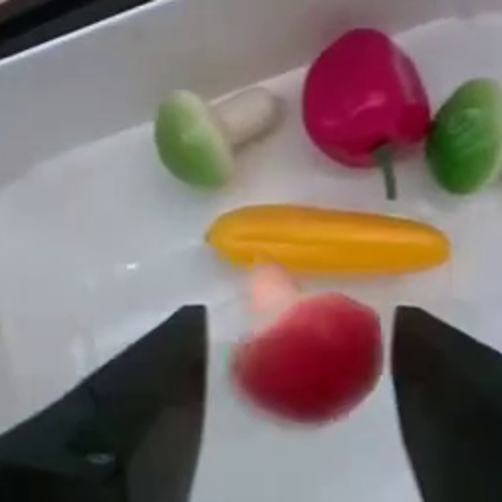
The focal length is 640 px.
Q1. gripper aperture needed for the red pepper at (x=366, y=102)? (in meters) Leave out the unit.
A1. 0.035

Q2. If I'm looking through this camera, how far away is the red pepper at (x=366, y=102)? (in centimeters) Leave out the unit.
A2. 16.3

